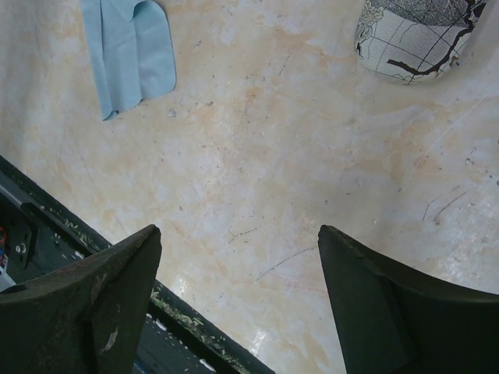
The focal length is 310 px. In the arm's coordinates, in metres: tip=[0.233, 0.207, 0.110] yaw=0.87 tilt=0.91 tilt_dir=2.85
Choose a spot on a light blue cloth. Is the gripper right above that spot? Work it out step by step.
Light blue cloth: pixel (129, 39)
Spot straight below the gripper: (301, 208)
Error right in the image ≈ -0.177 m
Error up in the image ≈ 0.158 m
Image right, in the arm's axes = (cos(yaw), sin(yaw)) = (cos(0.87), sin(0.87)) = (0.645, 0.764)
Image up, in the arm's axes = (-sin(yaw), cos(yaw)) = (-0.764, 0.645)
Move = error right · image right + error up · image up = -0.177 · (0.645, 0.764) + 0.158 · (-0.764, 0.645) = (-0.235, -0.033) m
New position = tip + move = (0.233, 0.207) + (-0.235, -0.033) = (-0.002, 0.174) m
Length of the move = √((-0.235)² + (-0.033)²) = 0.237 m
Lined up (within 0.02 m)? 0.237 ≥ 0.02, so no
